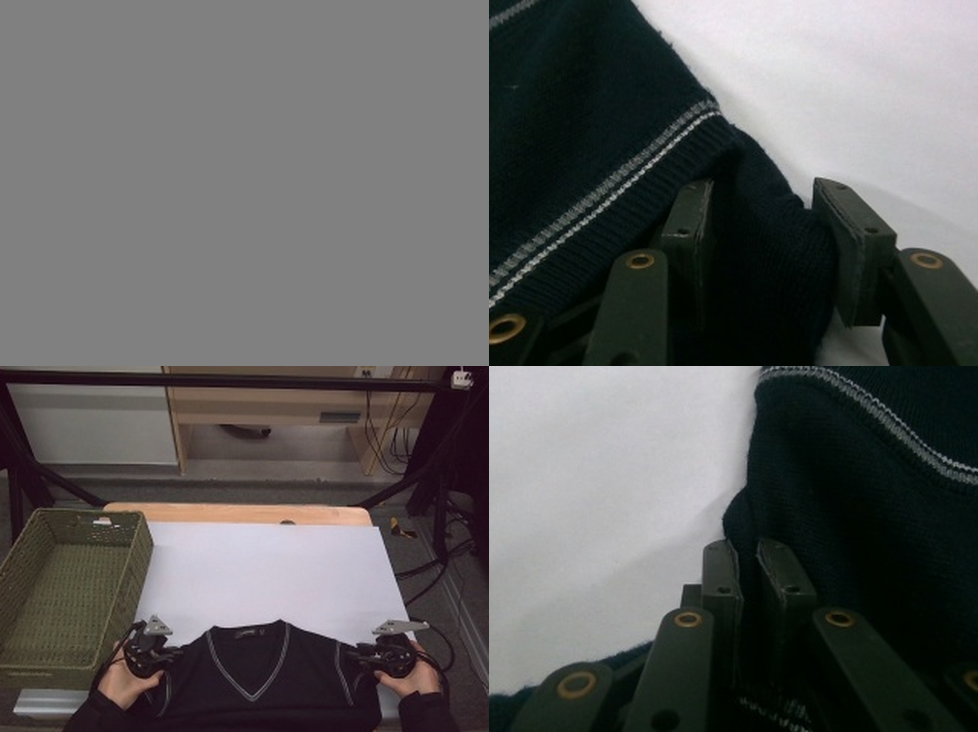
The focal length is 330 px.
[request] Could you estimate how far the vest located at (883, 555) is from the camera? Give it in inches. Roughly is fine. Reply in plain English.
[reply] The depth is 4 inches.
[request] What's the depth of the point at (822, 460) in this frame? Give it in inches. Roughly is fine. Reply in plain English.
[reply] I'd say 5 inches.
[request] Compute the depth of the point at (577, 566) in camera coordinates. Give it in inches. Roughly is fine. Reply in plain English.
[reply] Roughly 4 inches.
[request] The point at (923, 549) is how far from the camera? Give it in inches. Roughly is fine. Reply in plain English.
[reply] I'd estimate 4 inches.
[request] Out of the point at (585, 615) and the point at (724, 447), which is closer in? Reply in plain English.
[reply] Pretty sure it's the point at (585, 615).
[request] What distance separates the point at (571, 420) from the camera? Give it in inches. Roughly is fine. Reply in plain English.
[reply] 5 inches, roughly.
